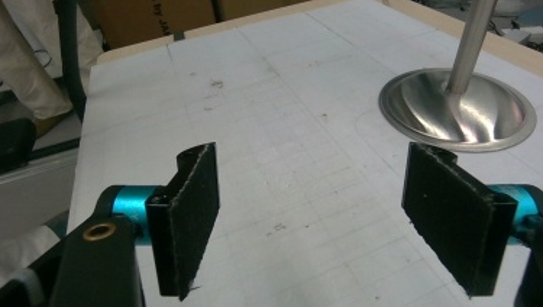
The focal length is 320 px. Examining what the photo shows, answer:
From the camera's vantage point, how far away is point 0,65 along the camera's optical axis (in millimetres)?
1267

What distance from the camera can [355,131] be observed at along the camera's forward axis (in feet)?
1.023

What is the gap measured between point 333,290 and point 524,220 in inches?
6.04

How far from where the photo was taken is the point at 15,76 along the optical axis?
1313 mm

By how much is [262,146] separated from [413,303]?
18.3 centimetres

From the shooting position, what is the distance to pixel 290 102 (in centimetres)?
36.4

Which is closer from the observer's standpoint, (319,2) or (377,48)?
(377,48)

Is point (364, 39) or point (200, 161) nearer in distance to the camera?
point (200, 161)

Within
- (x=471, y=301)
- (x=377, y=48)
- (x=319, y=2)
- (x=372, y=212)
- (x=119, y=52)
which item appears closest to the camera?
(x=471, y=301)

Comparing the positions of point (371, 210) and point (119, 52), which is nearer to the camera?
point (371, 210)

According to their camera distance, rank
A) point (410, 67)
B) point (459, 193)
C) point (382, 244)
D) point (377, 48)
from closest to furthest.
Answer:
point (459, 193)
point (382, 244)
point (410, 67)
point (377, 48)

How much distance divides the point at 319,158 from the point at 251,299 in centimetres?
13.6

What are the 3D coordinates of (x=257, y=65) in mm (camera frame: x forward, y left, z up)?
(441, 20, 122)

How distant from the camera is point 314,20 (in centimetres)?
53.9

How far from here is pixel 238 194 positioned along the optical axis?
0.269 m

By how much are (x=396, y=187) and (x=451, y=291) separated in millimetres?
86

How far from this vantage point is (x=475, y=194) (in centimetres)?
6.7

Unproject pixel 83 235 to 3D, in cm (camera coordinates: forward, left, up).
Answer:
(6.4, 3.8, -1.7)

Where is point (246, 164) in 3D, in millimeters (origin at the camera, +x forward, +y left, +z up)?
(295, 23, -10)

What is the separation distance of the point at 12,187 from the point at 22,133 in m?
1.074

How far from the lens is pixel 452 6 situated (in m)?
2.168

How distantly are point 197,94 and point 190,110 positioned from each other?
3.4 cm

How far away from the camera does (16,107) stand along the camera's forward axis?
1788 millimetres
